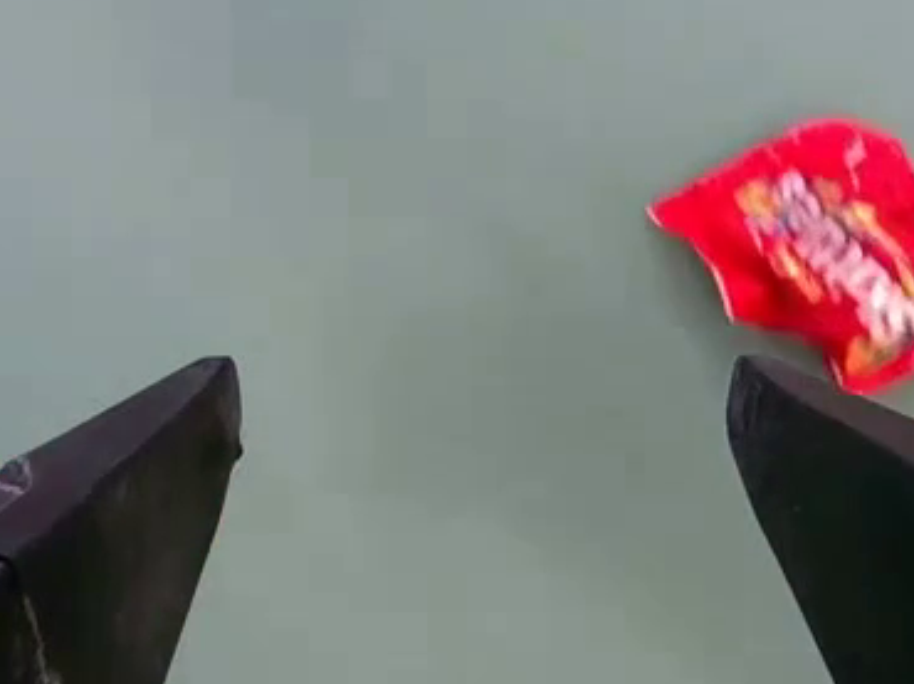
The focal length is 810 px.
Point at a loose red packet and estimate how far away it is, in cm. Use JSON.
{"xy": [836, 285], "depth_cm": 22.3}
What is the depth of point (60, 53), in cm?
29.2
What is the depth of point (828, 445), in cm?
8.5
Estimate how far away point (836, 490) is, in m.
0.085
